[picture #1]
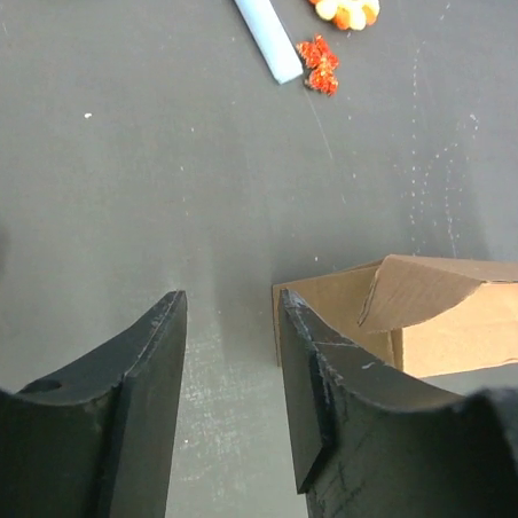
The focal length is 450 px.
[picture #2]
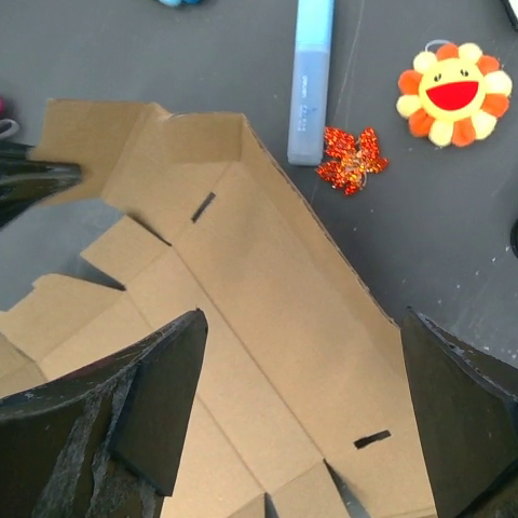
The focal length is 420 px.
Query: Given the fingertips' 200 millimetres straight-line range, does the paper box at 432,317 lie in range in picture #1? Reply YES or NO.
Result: YES
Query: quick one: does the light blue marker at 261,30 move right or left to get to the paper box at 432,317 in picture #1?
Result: right
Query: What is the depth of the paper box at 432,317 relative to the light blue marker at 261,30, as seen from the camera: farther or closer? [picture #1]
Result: closer
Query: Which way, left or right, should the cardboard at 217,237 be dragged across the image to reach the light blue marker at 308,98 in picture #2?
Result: right
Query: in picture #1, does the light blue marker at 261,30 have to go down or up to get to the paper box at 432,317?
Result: down
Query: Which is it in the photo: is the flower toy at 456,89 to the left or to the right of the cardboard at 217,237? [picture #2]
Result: right
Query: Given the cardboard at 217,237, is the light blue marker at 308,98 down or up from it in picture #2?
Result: up
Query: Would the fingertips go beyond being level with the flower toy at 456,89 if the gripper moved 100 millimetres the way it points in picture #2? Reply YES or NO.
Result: NO
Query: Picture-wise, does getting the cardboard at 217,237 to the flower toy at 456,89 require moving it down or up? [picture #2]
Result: up
